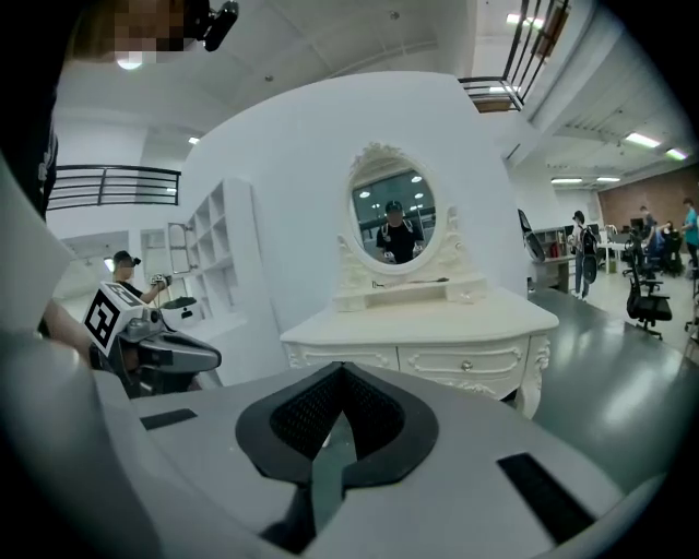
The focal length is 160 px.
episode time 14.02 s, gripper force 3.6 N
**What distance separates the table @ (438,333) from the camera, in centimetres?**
approx. 43.3cm

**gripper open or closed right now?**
partly open

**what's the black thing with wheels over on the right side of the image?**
an office chair

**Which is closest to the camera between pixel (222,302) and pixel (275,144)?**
pixel (275,144)

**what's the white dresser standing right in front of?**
a white wall

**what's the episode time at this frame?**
The episode time is 14.02 s.

